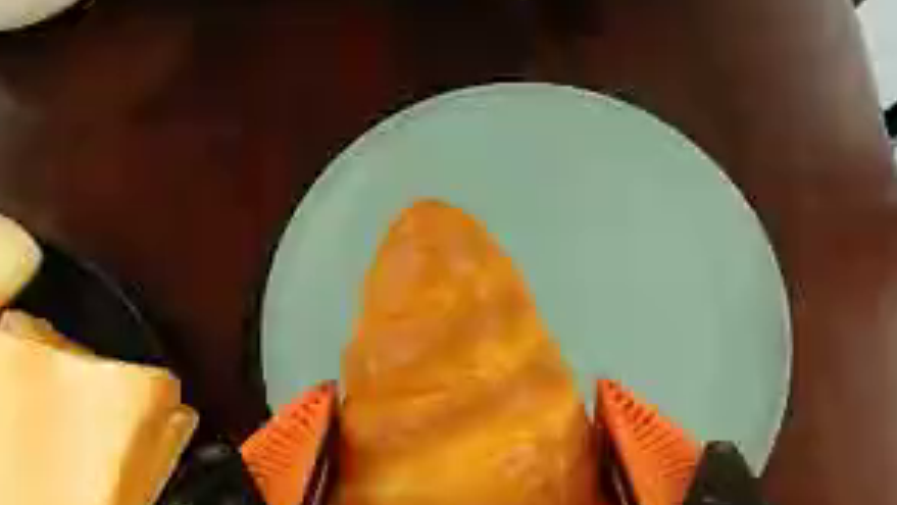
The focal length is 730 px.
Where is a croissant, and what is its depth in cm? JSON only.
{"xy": [469, 494], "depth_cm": 15.4}
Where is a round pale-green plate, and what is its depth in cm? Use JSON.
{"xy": [644, 261], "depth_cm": 37.4}
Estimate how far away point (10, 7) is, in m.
0.38
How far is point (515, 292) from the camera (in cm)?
17.0
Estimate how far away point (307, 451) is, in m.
0.16
